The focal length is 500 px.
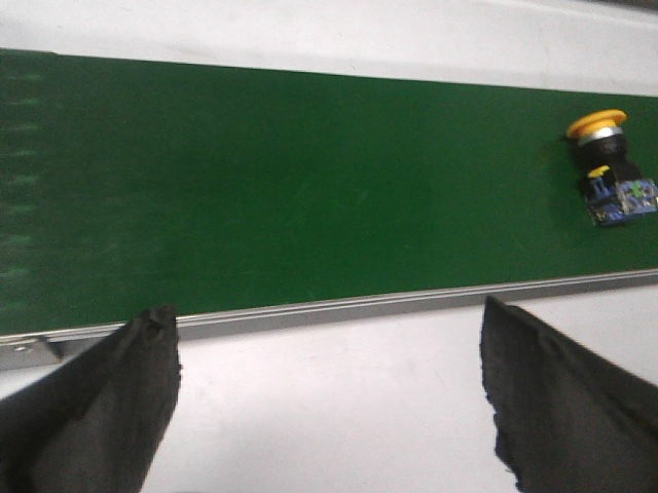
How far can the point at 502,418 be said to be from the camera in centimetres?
10.3

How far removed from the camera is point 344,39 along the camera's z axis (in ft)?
1.386

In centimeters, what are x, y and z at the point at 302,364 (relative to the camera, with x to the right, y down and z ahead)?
(-1.7, 8.8, 31.6)

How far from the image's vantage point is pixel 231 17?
39.4 cm

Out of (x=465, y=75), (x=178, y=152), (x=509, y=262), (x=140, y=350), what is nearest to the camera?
(x=140, y=350)

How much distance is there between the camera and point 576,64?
507 millimetres

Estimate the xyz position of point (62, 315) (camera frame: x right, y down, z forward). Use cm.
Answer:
(-12.0, 4.1, 22.7)

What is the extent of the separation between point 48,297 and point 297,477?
167 millimetres

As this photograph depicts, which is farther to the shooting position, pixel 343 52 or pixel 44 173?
pixel 343 52

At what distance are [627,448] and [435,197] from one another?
25.7 centimetres

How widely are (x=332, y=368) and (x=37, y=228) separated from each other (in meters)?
0.185

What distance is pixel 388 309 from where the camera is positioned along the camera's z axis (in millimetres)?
337

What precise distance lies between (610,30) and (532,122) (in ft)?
0.896

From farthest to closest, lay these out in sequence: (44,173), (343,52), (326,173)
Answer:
1. (343,52)
2. (326,173)
3. (44,173)

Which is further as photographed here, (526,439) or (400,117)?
(400,117)

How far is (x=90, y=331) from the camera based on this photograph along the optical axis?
0.229m

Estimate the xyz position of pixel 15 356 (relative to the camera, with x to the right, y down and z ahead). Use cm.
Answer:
(-15.0, 6.4, 24.3)

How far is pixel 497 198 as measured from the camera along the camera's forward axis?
0.335 meters

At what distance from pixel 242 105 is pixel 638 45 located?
19.04 inches

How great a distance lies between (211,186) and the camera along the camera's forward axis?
0.272 meters

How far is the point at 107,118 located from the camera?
26.6 cm

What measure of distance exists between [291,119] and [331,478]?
0.213 meters

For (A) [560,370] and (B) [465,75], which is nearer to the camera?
(A) [560,370]
